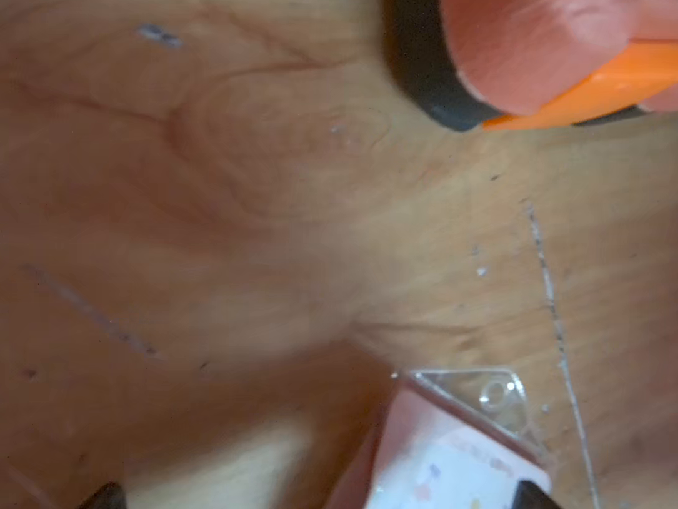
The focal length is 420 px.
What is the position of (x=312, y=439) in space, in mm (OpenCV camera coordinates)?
(-8, 48, 115)

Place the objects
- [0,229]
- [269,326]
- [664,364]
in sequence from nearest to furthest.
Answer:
[0,229] → [269,326] → [664,364]

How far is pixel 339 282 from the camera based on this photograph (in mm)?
119

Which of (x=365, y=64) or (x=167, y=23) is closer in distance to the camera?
(x=167, y=23)

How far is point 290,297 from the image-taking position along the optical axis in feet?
0.372

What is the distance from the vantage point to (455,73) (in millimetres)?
105

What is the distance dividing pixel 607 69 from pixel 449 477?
107mm

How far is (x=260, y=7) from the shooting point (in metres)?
0.112

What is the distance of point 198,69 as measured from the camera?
0.105 metres

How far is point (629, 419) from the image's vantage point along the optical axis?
16.9 cm

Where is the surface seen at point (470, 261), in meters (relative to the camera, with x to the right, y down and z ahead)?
(0.042, 0.002, 0.138)

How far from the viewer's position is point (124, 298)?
96mm

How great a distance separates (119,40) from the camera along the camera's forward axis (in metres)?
0.097

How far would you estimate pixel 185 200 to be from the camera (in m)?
0.103

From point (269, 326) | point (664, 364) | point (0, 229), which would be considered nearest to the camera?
point (0, 229)

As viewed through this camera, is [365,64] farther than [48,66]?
Yes

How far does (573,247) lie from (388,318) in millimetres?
79

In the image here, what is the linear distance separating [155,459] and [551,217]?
0.470 ft

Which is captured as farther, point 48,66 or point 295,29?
point 295,29

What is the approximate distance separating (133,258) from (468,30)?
3.61 inches

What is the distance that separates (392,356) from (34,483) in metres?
0.094

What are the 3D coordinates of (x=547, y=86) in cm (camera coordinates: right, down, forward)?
(4.8, -3.7, 10.2)

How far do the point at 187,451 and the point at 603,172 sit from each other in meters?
0.168
